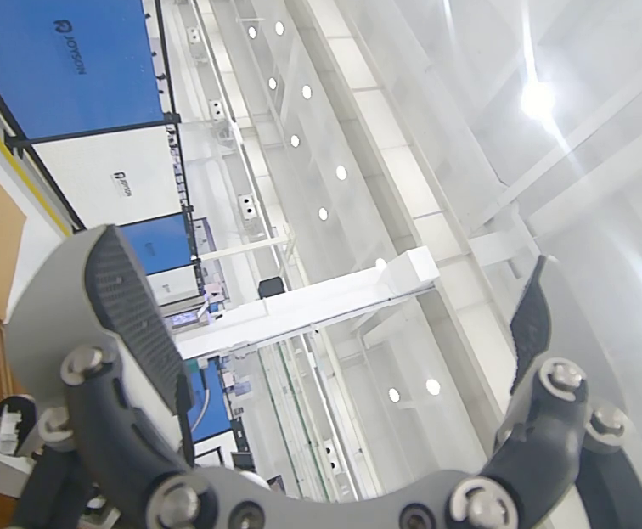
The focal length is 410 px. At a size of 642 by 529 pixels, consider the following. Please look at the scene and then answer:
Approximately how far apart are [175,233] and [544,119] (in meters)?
4.074

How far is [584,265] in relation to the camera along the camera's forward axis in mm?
4304

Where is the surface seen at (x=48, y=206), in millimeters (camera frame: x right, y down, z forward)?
(-2028, -428, 2983)

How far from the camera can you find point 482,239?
5.169 meters

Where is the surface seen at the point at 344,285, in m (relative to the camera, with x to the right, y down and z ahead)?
(0.356, 0.306, 6.023)

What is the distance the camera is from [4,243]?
40.1 cm

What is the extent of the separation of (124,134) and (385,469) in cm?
633.4

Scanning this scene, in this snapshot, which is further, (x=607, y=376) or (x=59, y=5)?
(x=59, y=5)

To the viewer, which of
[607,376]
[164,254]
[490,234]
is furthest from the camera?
[490,234]

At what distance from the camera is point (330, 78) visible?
6.485m

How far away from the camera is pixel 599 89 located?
3.666m

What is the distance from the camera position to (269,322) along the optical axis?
619.0 centimetres

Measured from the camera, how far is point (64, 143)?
104.86 inches

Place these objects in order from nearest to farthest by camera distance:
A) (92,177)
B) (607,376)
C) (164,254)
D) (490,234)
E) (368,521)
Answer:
(368,521), (607,376), (92,177), (164,254), (490,234)

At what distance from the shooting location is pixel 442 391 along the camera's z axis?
230.75 inches

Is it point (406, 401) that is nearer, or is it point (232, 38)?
point (406, 401)

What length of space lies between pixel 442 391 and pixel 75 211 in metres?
5.069

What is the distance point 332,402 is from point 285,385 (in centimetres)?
98.5

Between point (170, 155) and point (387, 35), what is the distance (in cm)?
407.5

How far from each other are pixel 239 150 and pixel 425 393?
17.868ft

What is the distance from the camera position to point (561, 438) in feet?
0.228

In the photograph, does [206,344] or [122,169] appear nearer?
[122,169]

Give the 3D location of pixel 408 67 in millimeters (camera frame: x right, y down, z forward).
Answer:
(1221, -2737, 5419)
